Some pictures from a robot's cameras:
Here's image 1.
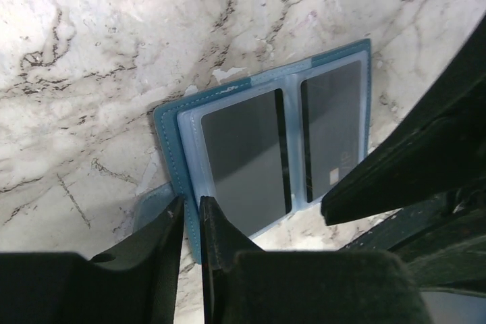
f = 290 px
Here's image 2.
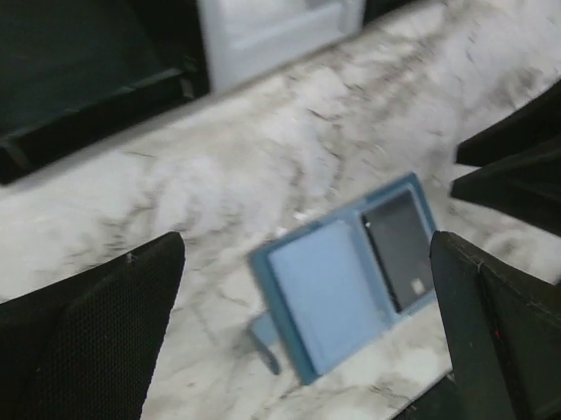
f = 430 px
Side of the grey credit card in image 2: right.
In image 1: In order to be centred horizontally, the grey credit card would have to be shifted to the left.
